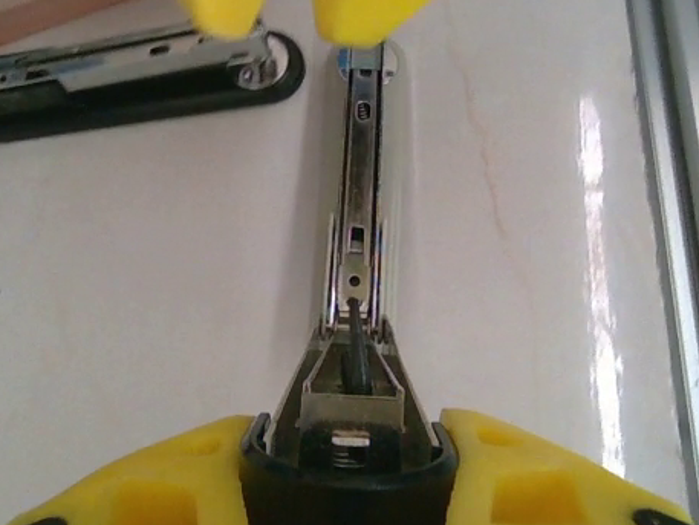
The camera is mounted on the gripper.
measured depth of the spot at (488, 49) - 28 centimetres
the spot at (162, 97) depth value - 27 centimetres
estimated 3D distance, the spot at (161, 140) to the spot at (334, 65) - 9 centimetres
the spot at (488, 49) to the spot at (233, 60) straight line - 12 centimetres
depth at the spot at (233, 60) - 26 centimetres
